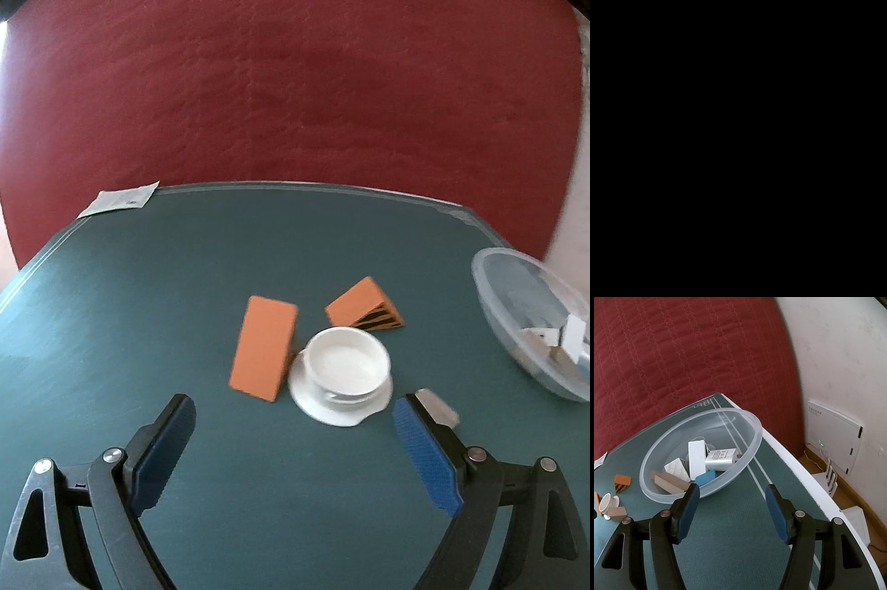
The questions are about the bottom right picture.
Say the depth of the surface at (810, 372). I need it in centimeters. 63.5 centimeters
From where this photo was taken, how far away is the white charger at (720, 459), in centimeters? 18.3 centimeters
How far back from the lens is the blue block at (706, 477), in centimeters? 16.9 centimeters
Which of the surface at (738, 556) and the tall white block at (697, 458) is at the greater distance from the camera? the tall white block at (697, 458)
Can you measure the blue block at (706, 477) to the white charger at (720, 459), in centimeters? 3.0 centimeters
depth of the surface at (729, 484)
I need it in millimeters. 176 millimeters
